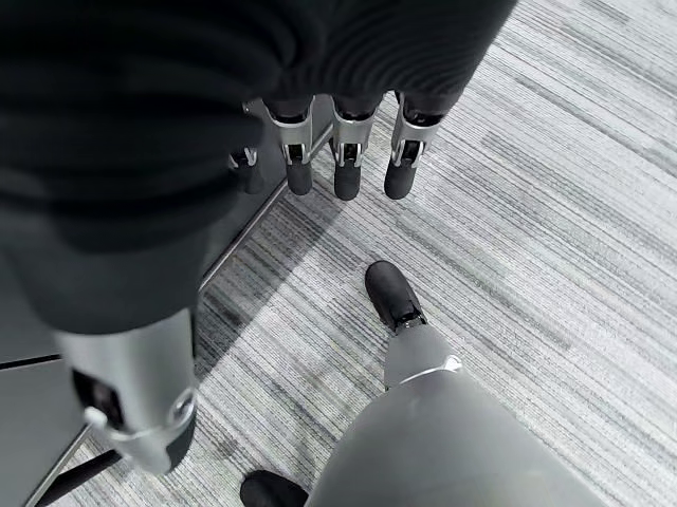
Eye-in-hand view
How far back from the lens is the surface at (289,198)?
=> approx. 62.8 centimeters
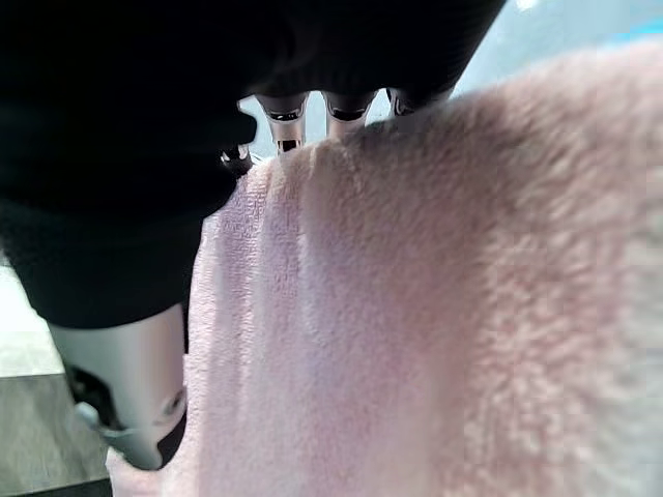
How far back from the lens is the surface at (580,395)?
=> approx. 7.1 centimeters
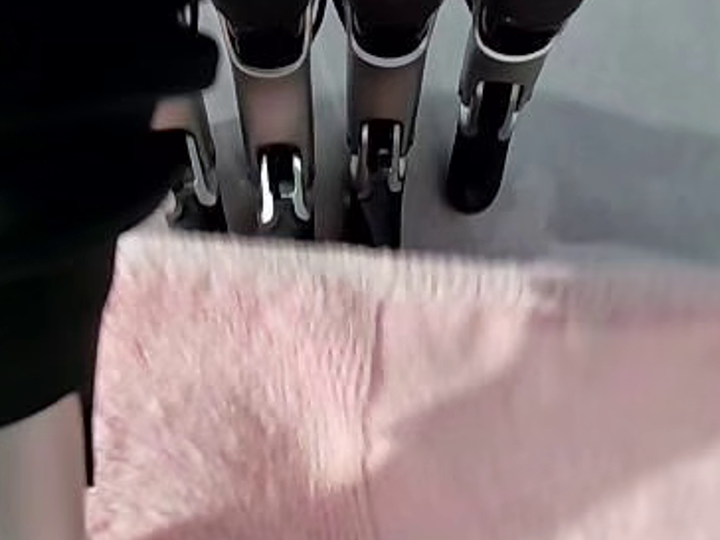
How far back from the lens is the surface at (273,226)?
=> approx. 12.3 centimeters
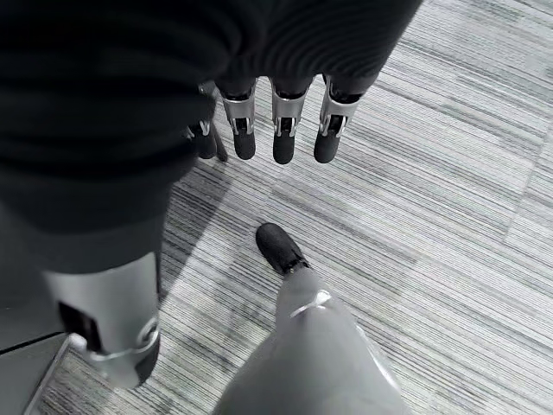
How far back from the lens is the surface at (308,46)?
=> approx. 6.8 centimeters
